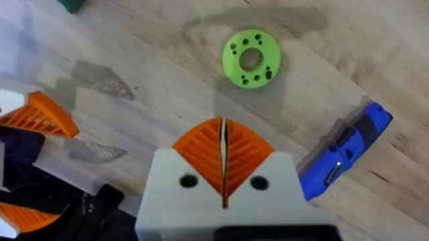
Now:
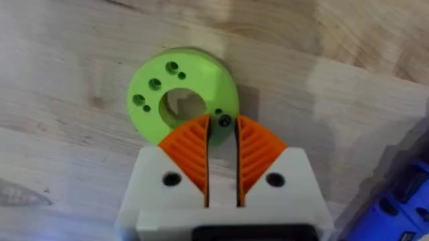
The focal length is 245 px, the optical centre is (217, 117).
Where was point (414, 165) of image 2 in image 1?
[349, 128]
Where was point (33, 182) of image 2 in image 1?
[131, 80]
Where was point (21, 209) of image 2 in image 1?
[109, 97]
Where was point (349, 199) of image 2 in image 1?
[311, 147]
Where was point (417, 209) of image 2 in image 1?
[346, 150]
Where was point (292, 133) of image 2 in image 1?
[295, 95]
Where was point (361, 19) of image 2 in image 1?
[343, 46]
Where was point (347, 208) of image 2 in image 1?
[309, 153]
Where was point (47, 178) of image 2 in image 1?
[143, 80]
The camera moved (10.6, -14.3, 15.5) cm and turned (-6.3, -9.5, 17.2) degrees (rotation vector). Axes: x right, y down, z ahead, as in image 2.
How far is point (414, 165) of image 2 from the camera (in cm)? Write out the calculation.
Same point in image 1: (349, 128)
Lens distortion: small
Without the rotation = (349, 128) rotated by (6.3, 9.5, -17.2) degrees = (401, 50)
Disparity in y = 50 - 165 = -115 px
Pixels from centre = 50 - 117 = -67 px
Depth = (focal length * move down - pixels from centre * move ahead) / disparity = (245 * (-14.3) - (-67) * 15.5) / (-115) = (-3503.5 - (-1038.5)) / (-115) = -2465 / (-115) = 21.4 cm
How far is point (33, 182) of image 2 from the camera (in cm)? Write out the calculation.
Same point in image 1: (131, 80)
Lens distortion: small
Without the rotation = (131, 80) rotated by (6.3, 9.5, -17.2) degrees = (162, 75)
Disparity in x = 162 - 33 = 129 px
Pixels from centre = 162 - 217 = -55 px
Depth = (focal length * move right - pixels from centre * move ahead) / disparity = (245 * 10.6 - (-55) * 15.5) / 129 = (2597 - (-852.5)) / 129 = 3449.5 / 129 = 26.7 cm
